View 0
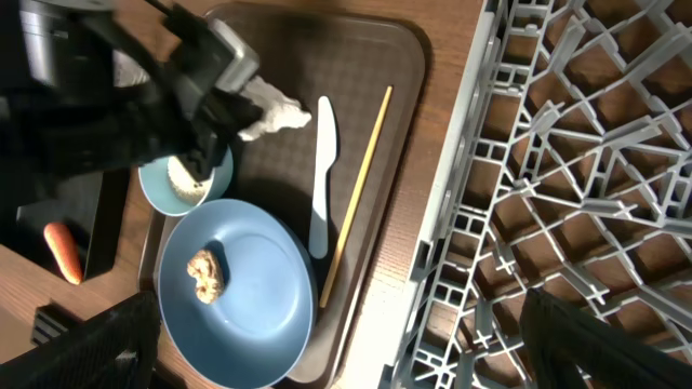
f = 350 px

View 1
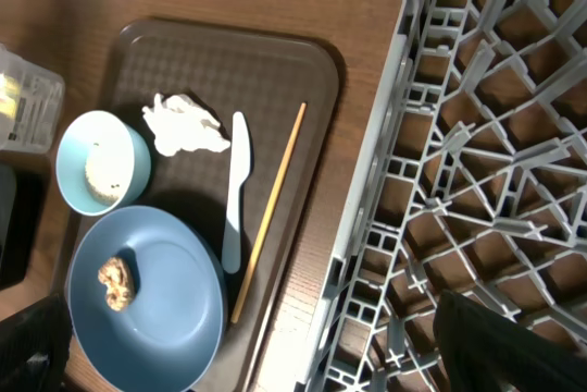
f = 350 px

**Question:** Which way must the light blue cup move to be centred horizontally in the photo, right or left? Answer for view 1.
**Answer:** right

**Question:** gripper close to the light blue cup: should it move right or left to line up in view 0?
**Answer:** left

